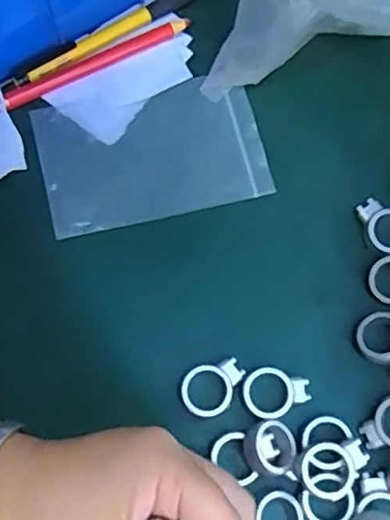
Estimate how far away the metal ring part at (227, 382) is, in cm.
31.5
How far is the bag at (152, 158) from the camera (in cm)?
35.3
